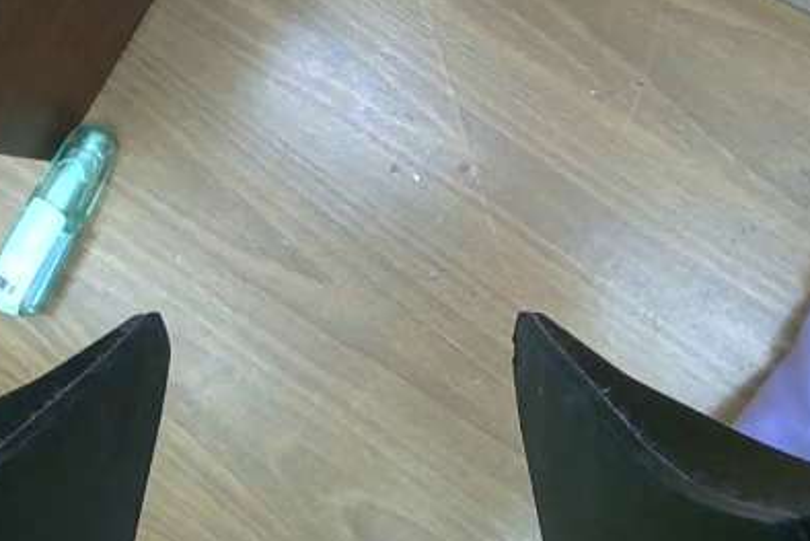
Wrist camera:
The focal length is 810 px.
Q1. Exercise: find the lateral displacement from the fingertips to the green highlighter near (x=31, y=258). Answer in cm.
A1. left by 13.1 centimetres

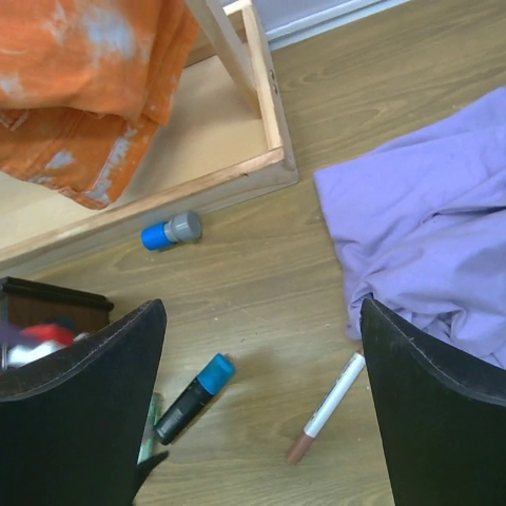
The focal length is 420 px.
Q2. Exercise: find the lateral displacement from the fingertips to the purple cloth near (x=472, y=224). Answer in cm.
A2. right by 16.3 centimetres

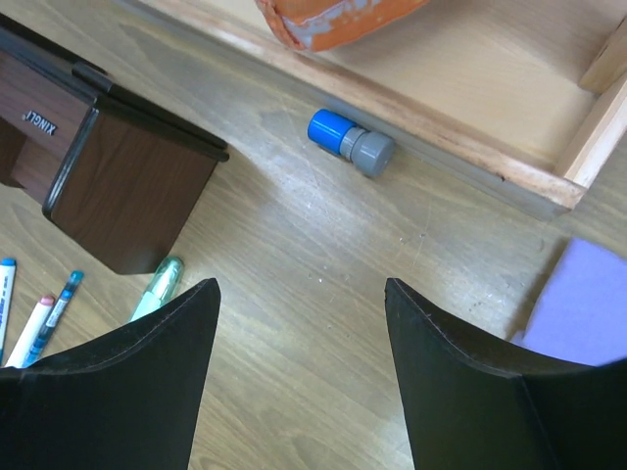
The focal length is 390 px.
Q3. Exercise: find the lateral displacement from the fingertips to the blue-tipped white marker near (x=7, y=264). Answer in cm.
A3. left by 31.2 centimetres

